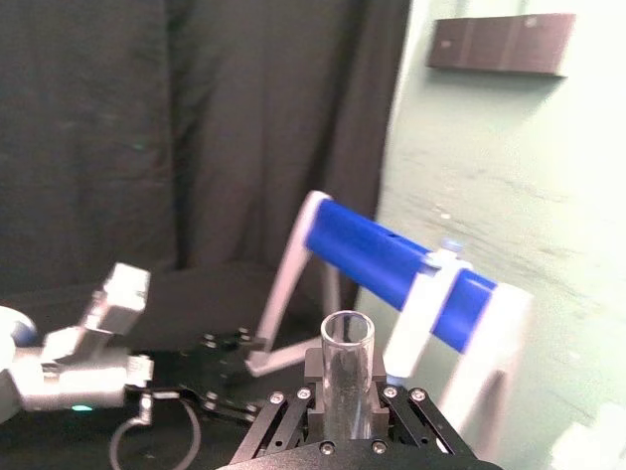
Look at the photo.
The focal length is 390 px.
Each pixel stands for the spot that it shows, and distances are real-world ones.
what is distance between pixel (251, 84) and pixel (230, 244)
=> They're about 0.351 metres apart.
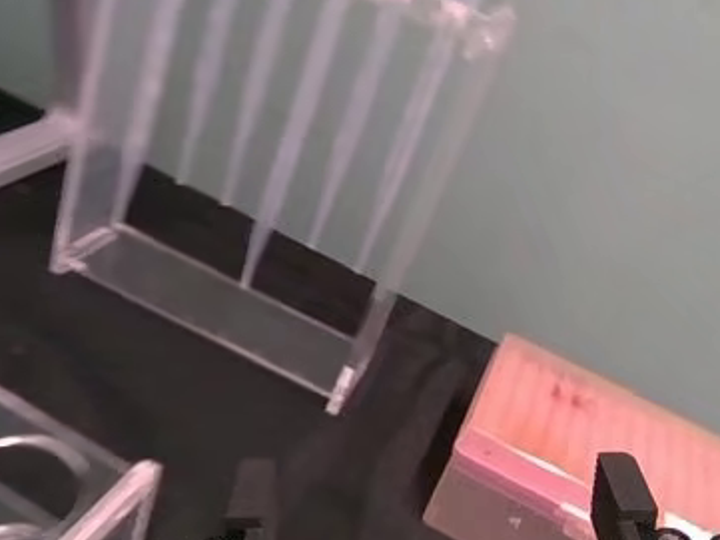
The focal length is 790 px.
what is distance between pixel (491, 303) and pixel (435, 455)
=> They're about 0.435 metres apart.
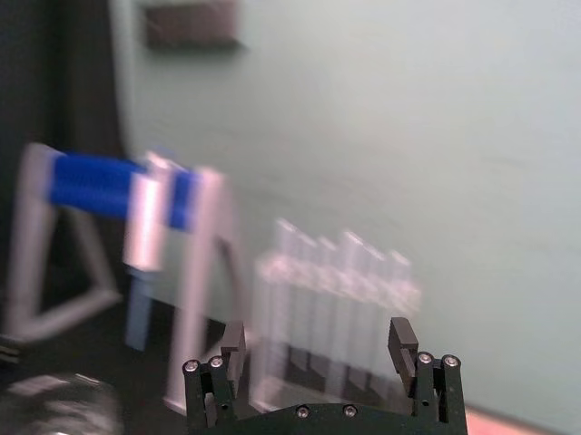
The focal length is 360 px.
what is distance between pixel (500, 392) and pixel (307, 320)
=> They're about 0.419 metres apart.
